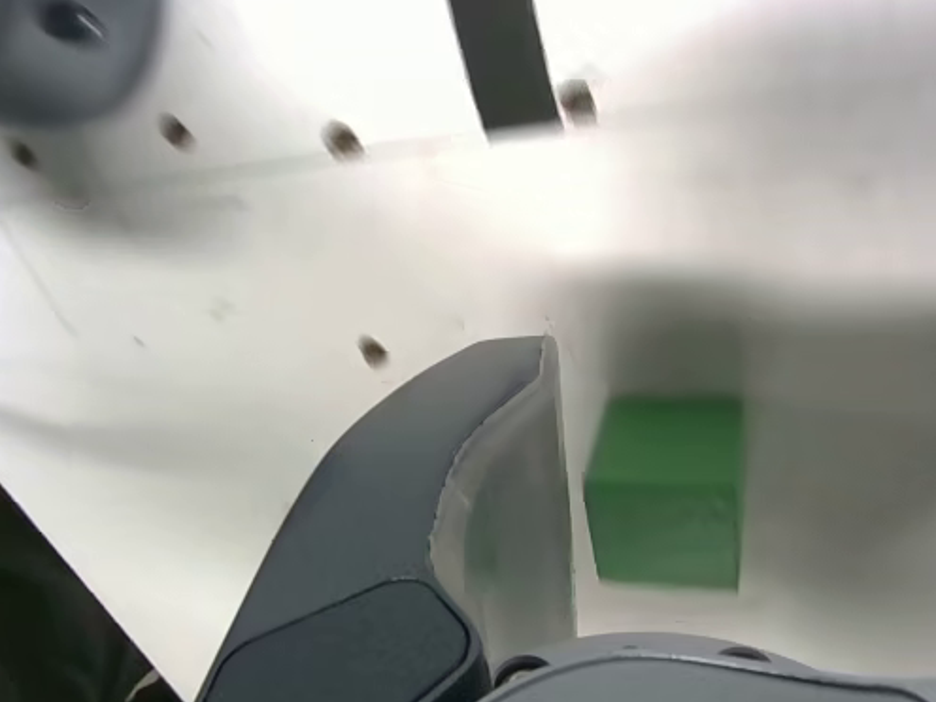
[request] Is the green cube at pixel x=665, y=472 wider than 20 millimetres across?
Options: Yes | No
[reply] Yes
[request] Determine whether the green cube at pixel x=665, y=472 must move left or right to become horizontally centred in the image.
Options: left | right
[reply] left
